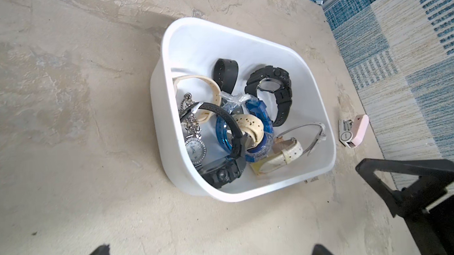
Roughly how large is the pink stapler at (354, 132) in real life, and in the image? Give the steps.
Physical span ≈ 5.6 cm
Edges: (354, 118), (354, 147)
Span in pixels = 147 - 118 = 29 px
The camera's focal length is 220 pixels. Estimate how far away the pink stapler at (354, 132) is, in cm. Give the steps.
Depth = focal length · physical span / span in pixels = 220 · 5.6 / 29 = 42.5 cm
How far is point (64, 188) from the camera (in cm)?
16.5
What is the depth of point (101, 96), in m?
0.201
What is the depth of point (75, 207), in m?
0.165
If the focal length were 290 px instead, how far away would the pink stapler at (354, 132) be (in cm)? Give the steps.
Depth = focal length · physical span / span in pixels = 290 · 5.6 / 29 = 56.0 cm
